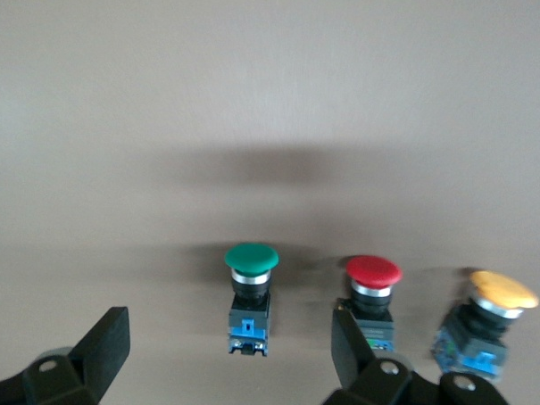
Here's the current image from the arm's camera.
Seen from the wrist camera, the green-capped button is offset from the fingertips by 8 millimeters right.
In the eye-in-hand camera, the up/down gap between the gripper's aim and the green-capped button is 1 millimeter up.
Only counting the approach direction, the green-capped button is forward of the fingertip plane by 86 millimeters.
